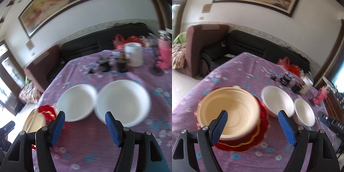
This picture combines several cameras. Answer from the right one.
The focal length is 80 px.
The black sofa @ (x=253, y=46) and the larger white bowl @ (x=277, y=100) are 130.6 centimetres apart.
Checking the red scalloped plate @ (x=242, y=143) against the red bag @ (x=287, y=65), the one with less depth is the red scalloped plate.
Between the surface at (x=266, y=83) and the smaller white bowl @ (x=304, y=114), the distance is 26.9 centimetres.
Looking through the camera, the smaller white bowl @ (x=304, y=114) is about 35.9 centimetres away.
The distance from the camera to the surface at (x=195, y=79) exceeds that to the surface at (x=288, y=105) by 80.3 centimetres.
